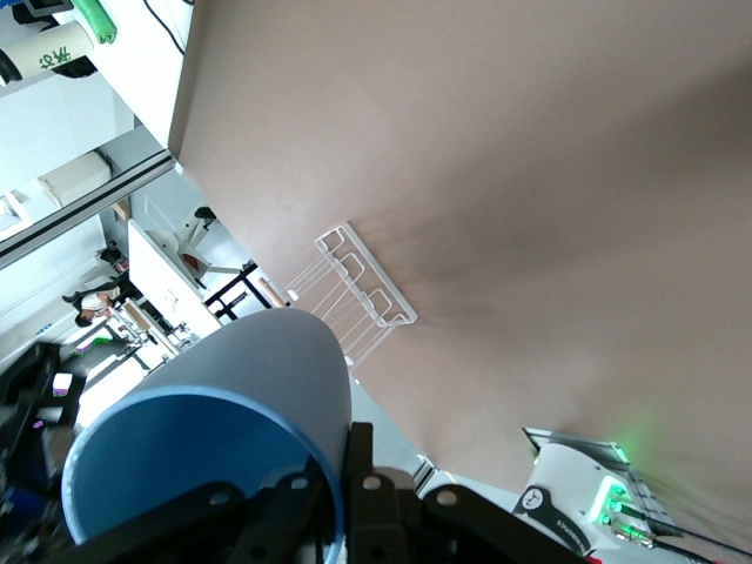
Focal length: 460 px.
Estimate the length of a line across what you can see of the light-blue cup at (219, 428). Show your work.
True span ≈ 7.0 cm
Edge pixels: (96, 419), (346, 438)
Span in the image = √((346 - 96)² + (438 - 419)²) = 251 px
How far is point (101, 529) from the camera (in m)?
0.129
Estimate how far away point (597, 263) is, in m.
0.515
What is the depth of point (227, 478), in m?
0.176
